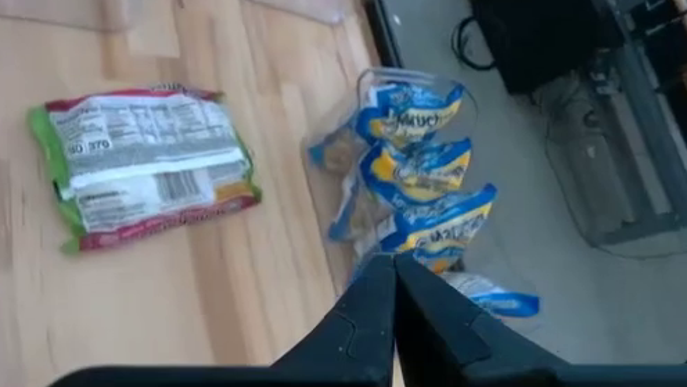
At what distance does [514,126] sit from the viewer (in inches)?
91.27

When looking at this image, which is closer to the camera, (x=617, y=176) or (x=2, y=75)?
(x=2, y=75)

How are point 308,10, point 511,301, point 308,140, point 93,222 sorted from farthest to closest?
point 308,10 > point 308,140 > point 511,301 > point 93,222

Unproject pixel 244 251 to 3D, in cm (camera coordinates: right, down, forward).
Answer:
(-8.3, 4.9, 37.9)

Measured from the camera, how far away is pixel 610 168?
250.5cm

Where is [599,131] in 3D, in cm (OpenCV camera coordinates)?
(148.4, -36.2, 254.6)

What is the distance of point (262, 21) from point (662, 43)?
2.57m

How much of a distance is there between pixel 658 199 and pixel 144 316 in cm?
270.7

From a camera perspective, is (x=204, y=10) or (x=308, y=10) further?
(x=308, y=10)

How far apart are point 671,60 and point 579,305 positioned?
1.36 metres

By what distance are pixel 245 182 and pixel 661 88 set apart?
2.69 metres

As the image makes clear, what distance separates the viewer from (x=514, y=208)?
2.11m

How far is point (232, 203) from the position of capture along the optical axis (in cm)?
35.9

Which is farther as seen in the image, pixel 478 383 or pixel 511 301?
pixel 511 301

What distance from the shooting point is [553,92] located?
2.65 metres

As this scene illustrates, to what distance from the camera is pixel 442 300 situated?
7.8cm

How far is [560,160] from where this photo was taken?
2.53 m

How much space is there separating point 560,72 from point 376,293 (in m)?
2.46

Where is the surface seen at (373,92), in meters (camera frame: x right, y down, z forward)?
(0.027, -0.089, 0.396)

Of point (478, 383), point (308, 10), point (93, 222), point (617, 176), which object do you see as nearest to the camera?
point (478, 383)

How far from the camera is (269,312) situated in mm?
374

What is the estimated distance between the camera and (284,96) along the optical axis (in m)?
0.46

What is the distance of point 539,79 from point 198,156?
2293mm
